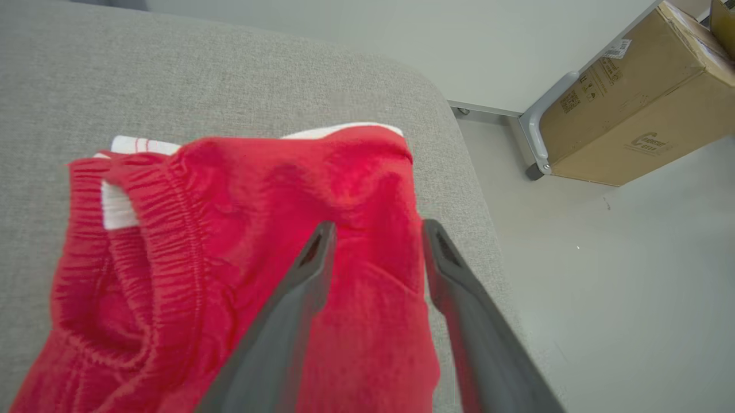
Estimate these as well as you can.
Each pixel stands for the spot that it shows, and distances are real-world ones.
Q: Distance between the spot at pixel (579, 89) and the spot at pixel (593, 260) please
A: 0.456 metres
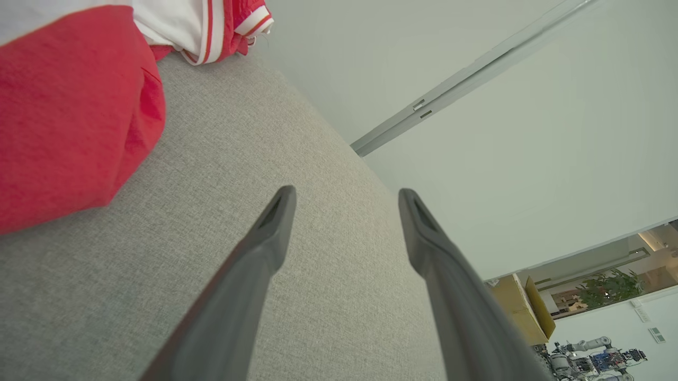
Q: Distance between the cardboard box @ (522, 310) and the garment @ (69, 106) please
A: 1.385 metres
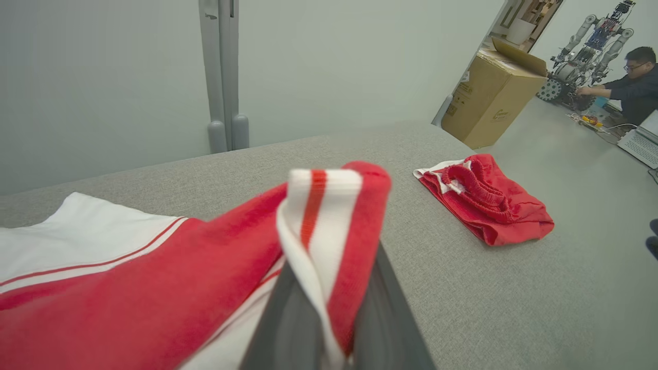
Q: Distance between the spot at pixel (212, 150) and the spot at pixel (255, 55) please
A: 0.239 metres
